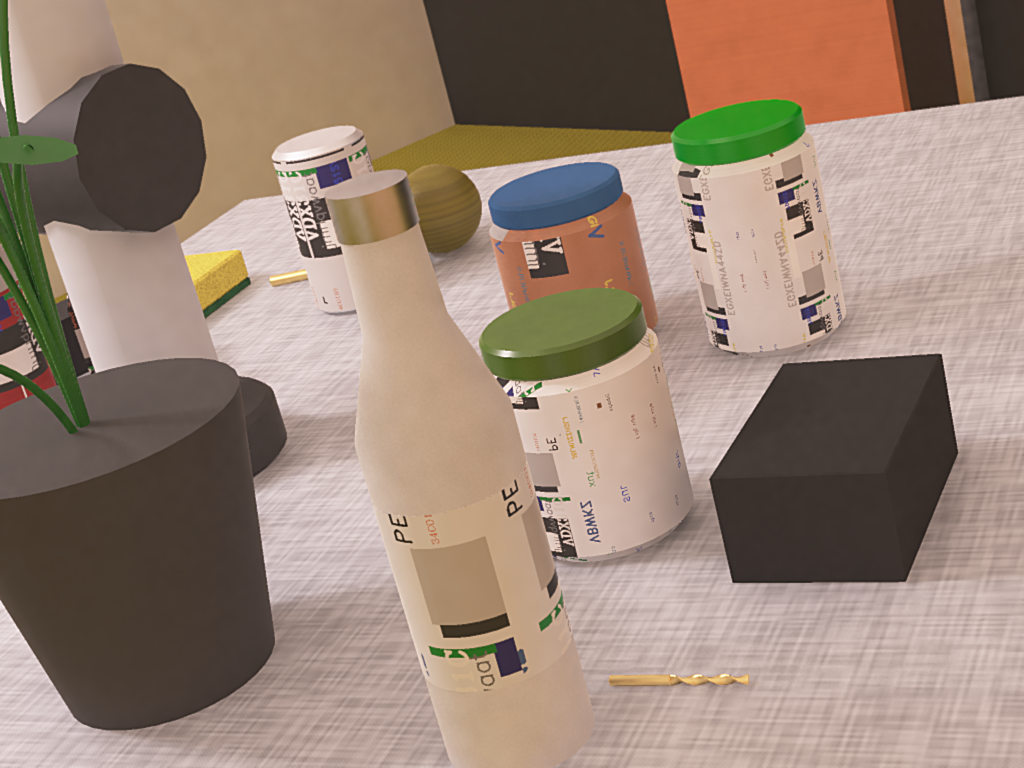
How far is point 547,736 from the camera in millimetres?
675

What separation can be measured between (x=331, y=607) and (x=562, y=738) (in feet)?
0.662

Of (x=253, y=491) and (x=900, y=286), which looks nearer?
(x=253, y=491)

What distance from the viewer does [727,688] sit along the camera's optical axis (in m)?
0.700

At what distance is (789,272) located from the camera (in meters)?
0.980

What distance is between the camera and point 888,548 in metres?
0.737

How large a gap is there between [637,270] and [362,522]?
0.243 m

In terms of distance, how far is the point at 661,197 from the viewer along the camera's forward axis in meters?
1.347

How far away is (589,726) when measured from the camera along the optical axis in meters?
0.693

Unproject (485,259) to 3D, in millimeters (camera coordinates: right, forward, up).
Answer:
(-19, 1309, 92)

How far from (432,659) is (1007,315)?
17.82 inches

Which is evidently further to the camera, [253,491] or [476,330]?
[476,330]

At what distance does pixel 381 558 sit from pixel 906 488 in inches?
10.67

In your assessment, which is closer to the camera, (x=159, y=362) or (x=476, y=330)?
(x=159, y=362)

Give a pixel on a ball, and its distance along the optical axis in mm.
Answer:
(445,206), 1310 mm

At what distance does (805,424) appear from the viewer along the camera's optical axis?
0.783 meters

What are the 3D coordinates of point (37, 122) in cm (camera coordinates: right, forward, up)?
(-25.3, 94.8, 13.9)

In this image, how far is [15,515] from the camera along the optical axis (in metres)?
0.727
